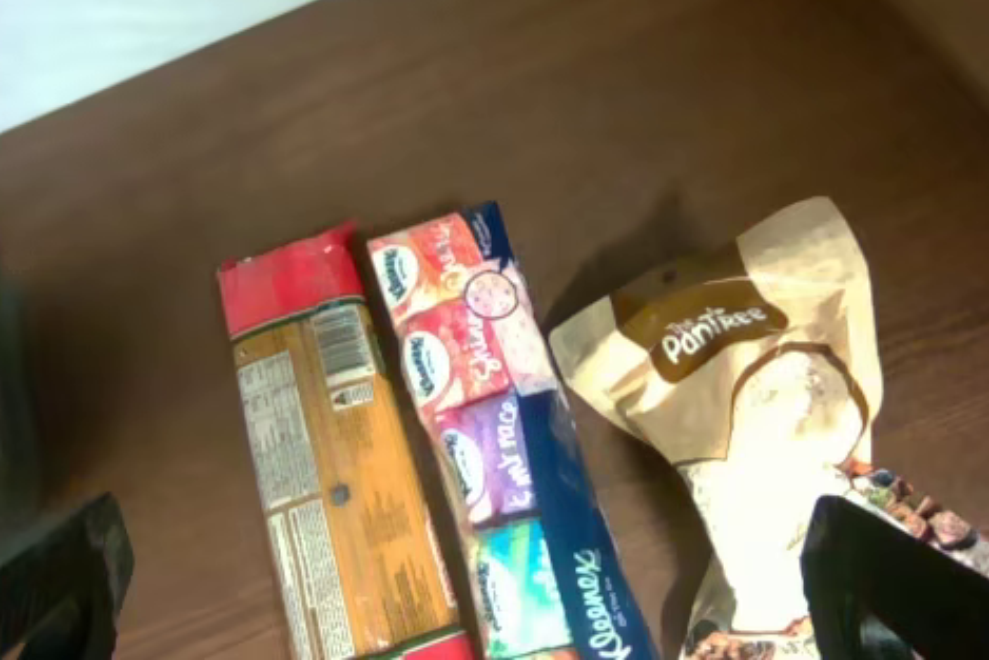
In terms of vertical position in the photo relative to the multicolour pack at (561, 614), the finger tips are further up.
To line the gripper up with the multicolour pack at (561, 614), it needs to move 3.7 cm to the right.
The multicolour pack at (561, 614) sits 27.7 cm from the camera.
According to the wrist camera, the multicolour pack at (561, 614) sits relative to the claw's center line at 16.8 cm down.
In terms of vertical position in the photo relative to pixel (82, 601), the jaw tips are further up.
